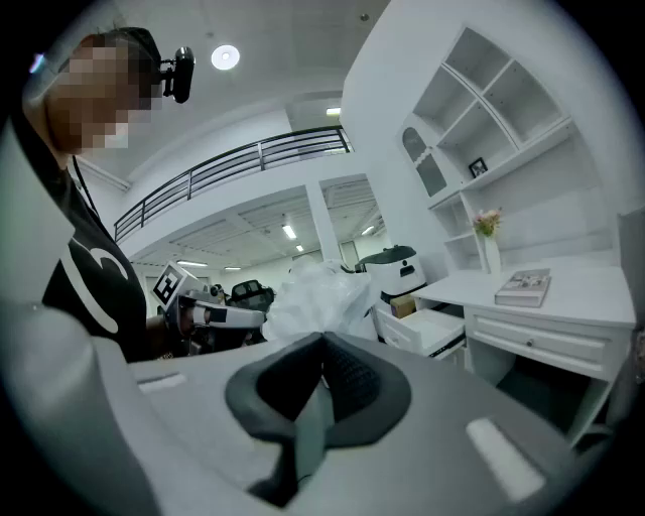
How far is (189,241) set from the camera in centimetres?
292.8

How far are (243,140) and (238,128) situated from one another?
1.600 ft

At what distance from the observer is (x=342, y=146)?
8.450ft

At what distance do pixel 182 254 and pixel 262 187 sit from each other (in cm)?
311.4

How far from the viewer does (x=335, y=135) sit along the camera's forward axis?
102.30 inches

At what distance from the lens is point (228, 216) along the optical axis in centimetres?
241.5

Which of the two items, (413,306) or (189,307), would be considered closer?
(189,307)

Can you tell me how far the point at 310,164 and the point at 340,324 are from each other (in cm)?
264.1

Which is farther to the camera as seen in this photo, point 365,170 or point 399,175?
point 365,170

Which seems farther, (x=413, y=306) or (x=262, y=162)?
(x=262, y=162)

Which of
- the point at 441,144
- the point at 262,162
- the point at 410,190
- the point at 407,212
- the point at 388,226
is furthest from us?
the point at 262,162

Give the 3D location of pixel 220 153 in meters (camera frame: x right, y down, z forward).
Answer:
(-2.092, -2.090, 2.392)

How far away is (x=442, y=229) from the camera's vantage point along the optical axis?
94.1 centimetres

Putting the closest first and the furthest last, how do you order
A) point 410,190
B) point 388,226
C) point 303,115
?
point 410,190 < point 388,226 < point 303,115

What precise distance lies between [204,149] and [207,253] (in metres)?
2.82

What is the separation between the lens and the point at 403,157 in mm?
1037

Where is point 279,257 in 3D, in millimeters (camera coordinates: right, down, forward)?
(-1581, 44, 5409)

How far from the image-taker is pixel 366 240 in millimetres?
5509

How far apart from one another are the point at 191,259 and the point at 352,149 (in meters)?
4.88

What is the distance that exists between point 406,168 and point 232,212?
8.480ft

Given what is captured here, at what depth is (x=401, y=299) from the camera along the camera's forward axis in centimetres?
107.2

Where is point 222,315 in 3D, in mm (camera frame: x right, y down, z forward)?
(-135, 80, 174)

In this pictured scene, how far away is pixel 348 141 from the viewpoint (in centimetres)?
259.6
